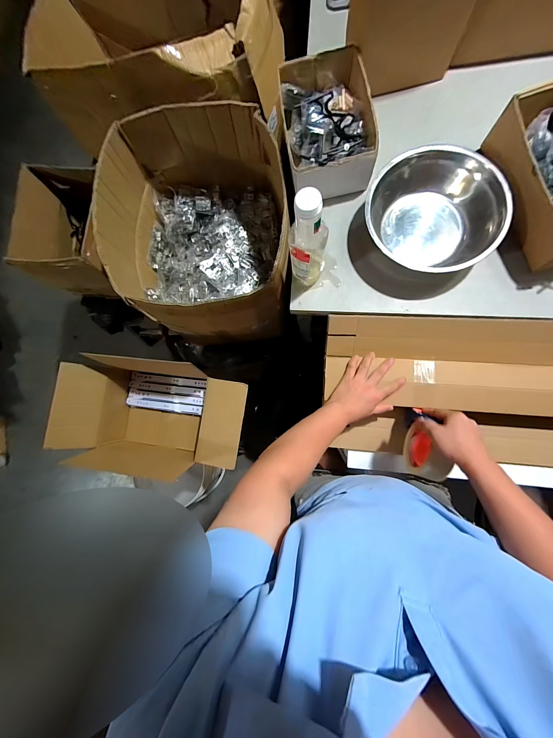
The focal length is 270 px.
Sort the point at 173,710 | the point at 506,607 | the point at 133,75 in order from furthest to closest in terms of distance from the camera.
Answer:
1. the point at 133,75
2. the point at 506,607
3. the point at 173,710

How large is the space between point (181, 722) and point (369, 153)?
74.6cm

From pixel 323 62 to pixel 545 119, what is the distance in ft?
1.47

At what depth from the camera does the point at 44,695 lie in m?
1.10

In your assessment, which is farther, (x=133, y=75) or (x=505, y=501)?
(x=133, y=75)

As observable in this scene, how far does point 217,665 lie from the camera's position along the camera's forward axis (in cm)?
16.6

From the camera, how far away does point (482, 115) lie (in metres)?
0.62

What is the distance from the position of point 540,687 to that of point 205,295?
32.05 inches

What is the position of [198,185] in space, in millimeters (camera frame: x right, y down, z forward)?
(-241, -565, 818)

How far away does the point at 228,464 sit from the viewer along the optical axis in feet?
2.34

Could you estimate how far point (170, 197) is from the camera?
0.82 m

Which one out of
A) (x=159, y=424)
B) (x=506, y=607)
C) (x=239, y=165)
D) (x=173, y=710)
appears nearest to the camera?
(x=173, y=710)

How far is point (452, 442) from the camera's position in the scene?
0.41 metres

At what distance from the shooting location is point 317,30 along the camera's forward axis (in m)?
0.68

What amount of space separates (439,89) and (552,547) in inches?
35.63

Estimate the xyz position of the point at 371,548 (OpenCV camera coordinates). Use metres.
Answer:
(0.090, 0.169, 0.251)

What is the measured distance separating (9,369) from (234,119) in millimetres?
2033

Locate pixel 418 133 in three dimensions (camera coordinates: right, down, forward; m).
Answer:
(0.361, -0.595, 0.674)

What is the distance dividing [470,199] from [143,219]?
0.81 metres

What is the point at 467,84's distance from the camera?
0.60 meters

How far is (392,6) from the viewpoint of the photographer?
0.51 metres

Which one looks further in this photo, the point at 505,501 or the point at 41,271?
the point at 41,271

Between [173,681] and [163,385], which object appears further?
[163,385]
